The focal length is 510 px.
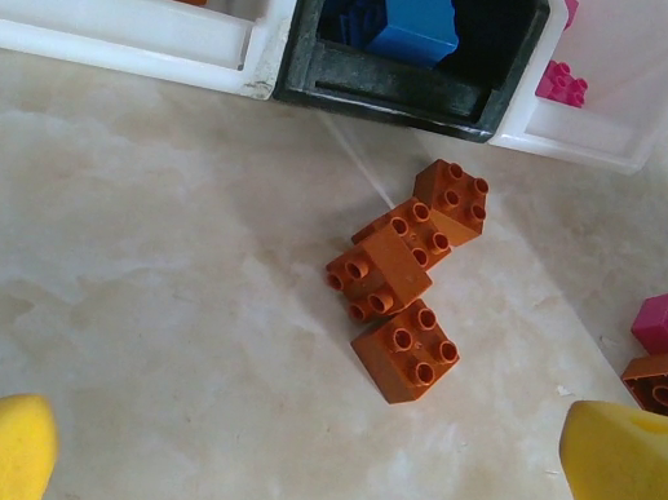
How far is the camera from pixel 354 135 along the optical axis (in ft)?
0.86

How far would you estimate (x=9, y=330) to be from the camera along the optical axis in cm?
16.2

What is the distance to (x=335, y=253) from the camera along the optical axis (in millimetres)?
233

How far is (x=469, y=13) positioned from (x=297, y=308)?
18.3 centimetres

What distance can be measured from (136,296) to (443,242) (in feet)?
0.44

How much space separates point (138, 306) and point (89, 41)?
97 millimetres

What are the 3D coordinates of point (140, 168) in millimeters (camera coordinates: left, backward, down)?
(79, -203, -33)

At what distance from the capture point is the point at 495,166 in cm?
30.7

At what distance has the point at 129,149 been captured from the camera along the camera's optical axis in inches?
8.00

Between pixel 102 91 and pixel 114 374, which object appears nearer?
pixel 114 374

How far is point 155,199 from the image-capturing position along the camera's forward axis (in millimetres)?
201

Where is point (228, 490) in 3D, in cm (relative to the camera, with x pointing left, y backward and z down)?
(3.8, -17.8, 8.5)

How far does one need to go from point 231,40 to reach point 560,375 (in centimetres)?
23.0

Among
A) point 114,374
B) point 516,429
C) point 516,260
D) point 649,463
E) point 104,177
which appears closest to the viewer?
point 649,463

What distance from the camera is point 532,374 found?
26.5cm

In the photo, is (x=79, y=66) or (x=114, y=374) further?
(x=79, y=66)

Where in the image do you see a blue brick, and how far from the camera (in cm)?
(416, 16), 22.8 cm

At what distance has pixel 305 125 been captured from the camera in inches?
9.83
